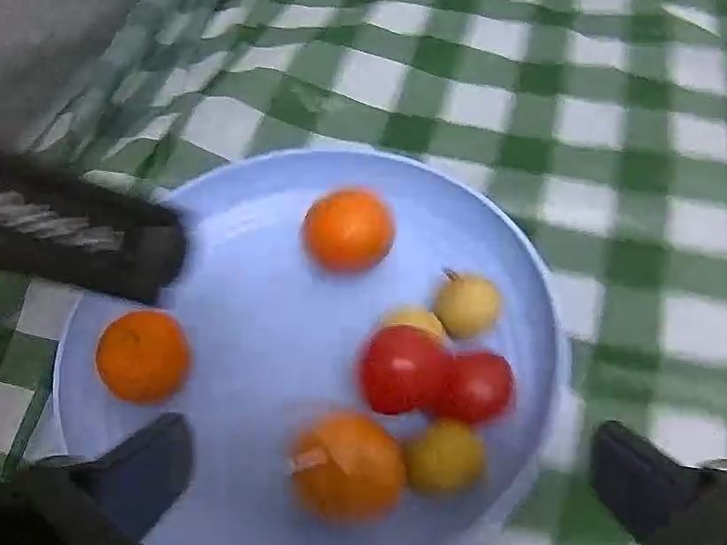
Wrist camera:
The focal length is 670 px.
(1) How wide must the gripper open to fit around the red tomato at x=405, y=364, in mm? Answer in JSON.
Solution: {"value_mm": 30}
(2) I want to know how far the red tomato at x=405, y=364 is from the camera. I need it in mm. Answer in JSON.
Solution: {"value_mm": 225}
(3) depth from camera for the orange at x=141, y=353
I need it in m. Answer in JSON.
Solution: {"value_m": 0.238}
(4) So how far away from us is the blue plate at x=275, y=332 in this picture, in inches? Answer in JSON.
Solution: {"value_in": 10.5}
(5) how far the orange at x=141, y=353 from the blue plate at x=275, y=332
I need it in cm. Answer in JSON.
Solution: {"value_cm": 5.5}
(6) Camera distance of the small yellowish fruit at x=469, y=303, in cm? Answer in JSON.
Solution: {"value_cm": 24.9}
